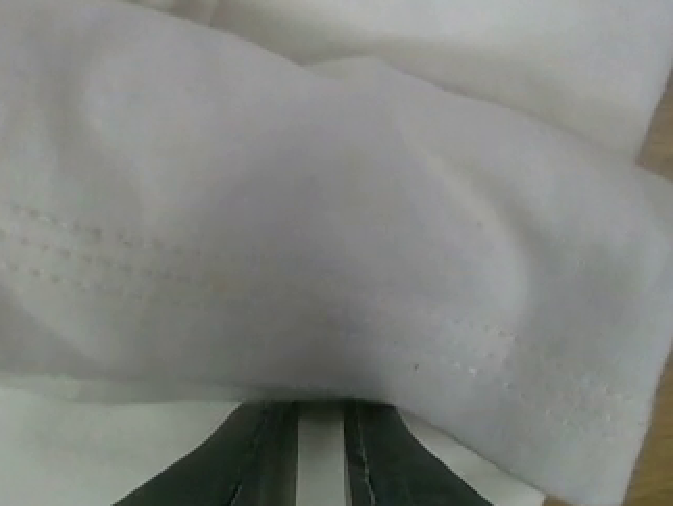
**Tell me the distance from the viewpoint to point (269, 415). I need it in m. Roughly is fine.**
0.12

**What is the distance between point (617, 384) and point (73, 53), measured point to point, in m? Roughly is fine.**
0.09

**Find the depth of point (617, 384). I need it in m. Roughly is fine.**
0.13

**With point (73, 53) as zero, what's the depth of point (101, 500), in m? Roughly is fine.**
0.04

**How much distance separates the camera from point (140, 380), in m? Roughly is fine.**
0.12

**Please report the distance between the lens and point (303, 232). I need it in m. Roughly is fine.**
0.12

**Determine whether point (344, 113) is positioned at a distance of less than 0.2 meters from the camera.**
yes

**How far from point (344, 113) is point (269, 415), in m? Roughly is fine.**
0.04

